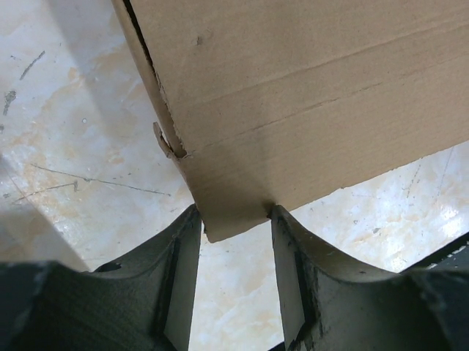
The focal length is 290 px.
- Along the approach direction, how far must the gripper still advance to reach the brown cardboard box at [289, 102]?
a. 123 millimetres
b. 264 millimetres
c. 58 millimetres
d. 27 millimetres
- d. 27 millimetres
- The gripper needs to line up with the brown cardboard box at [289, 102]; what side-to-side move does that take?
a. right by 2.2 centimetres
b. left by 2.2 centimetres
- a. right by 2.2 centimetres
